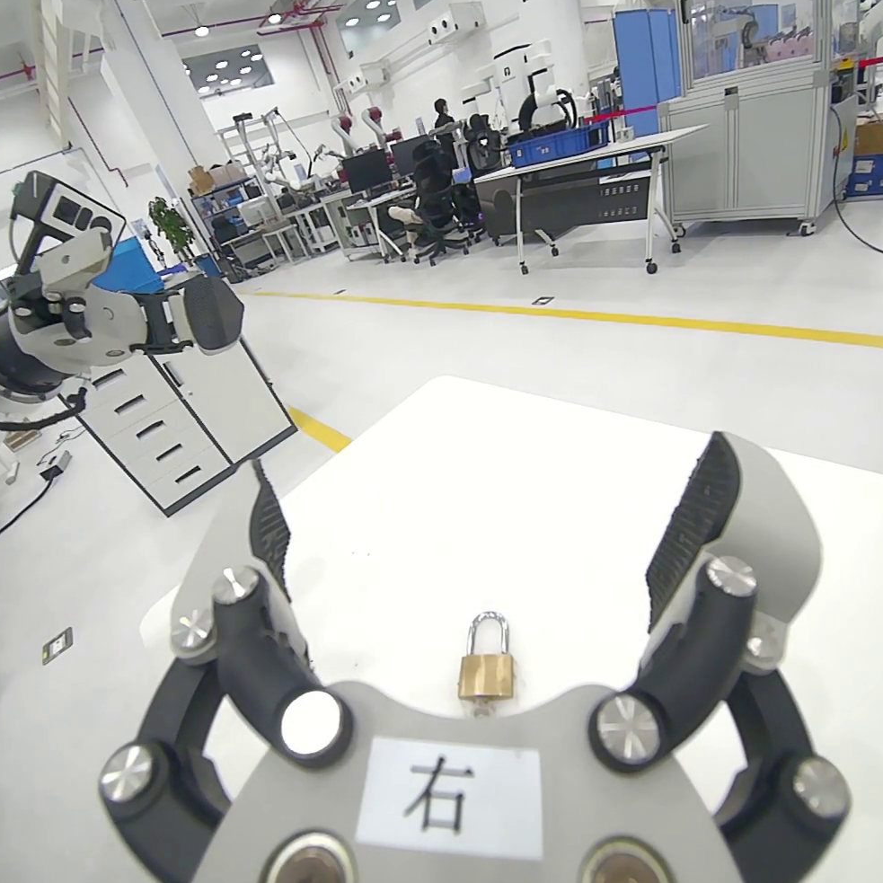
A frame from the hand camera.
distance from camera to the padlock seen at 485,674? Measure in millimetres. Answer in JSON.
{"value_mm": 353}
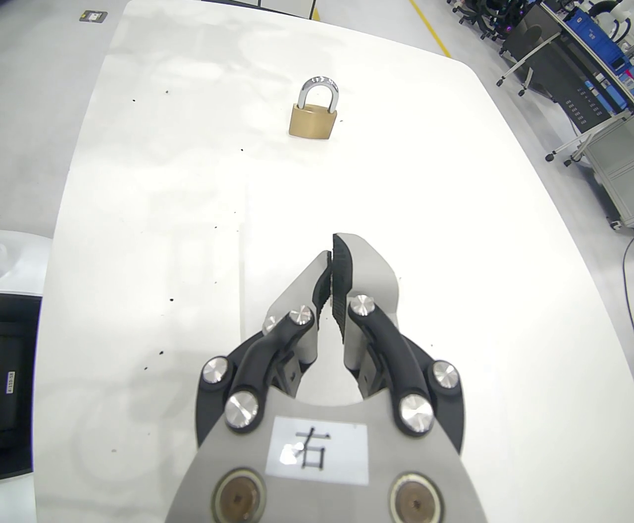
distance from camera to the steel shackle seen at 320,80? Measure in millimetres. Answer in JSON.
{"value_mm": 207}
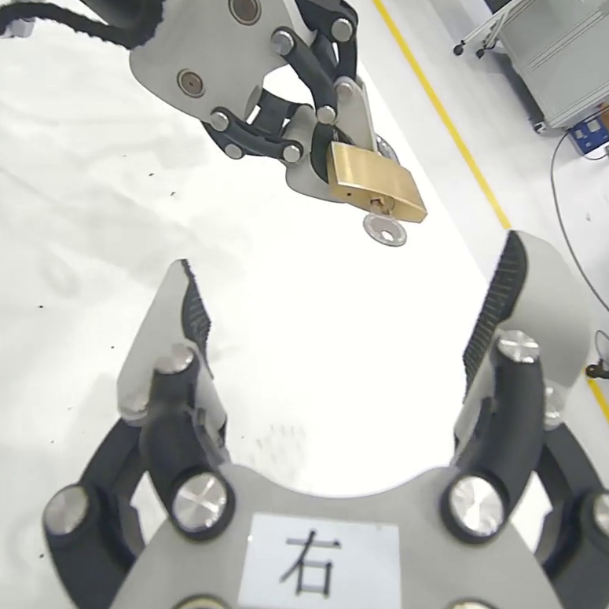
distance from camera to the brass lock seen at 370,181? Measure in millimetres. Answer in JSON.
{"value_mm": 163}
